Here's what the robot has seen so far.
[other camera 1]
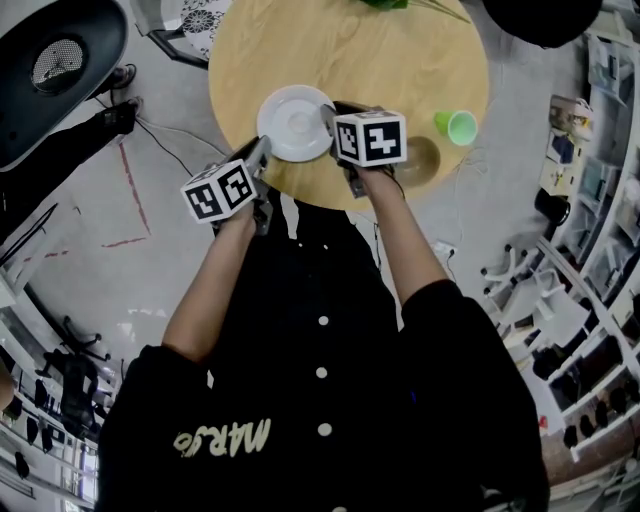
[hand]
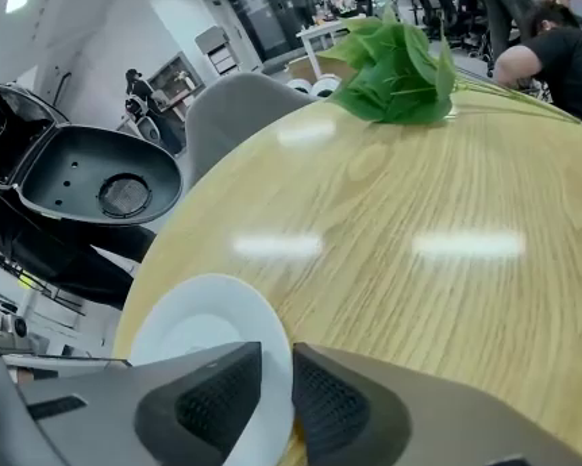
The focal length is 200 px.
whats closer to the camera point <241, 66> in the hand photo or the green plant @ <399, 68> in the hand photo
the green plant @ <399, 68> in the hand photo
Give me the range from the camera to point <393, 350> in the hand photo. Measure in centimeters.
~8.8 centimetres
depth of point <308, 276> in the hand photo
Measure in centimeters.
~13.1 centimetres
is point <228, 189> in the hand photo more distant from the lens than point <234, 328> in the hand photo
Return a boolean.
true
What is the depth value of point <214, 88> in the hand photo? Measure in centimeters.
~49.1 centimetres
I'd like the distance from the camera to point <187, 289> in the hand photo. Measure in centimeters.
~13.9 centimetres
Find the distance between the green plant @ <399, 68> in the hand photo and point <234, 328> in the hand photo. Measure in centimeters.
~26.8 centimetres
